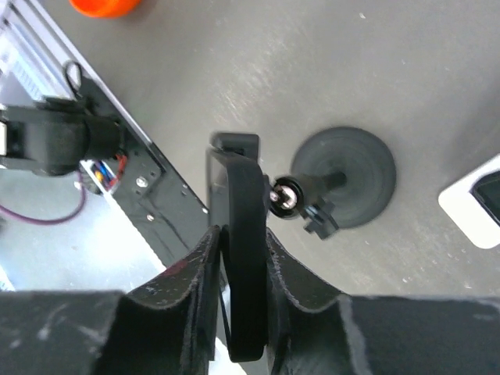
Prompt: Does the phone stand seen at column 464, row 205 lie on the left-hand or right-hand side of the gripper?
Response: right

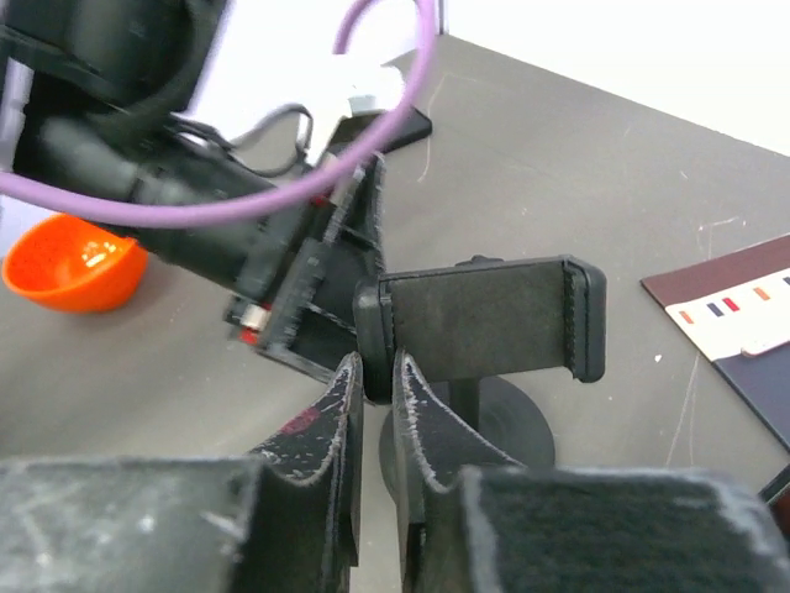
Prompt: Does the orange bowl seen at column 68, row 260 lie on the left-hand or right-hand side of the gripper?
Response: left

